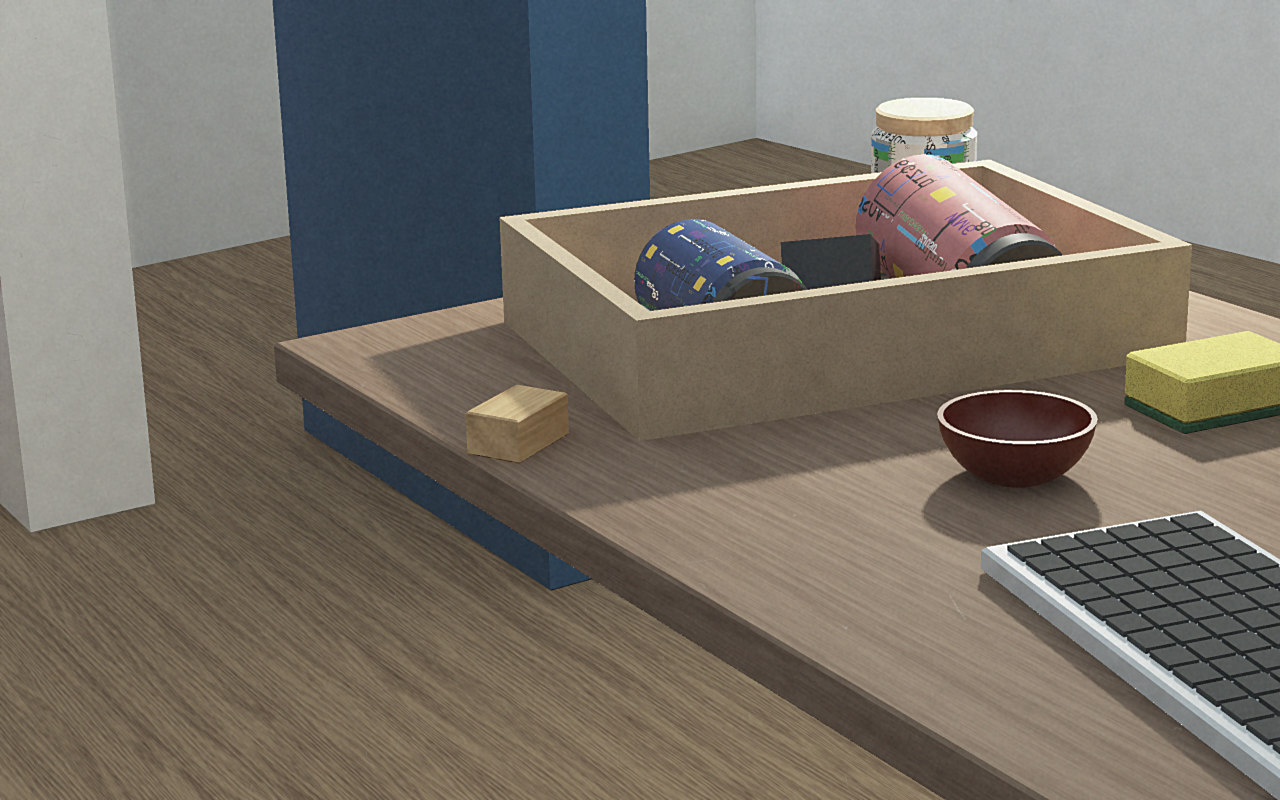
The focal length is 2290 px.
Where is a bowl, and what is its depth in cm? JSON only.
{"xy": [1016, 425], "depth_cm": 131.9}
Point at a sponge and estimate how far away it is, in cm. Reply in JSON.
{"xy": [1206, 382], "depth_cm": 134.2}
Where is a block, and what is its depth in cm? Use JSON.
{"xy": [517, 423], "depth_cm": 131.6}
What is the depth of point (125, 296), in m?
3.671
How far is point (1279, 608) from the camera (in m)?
1.076
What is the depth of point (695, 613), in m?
1.152
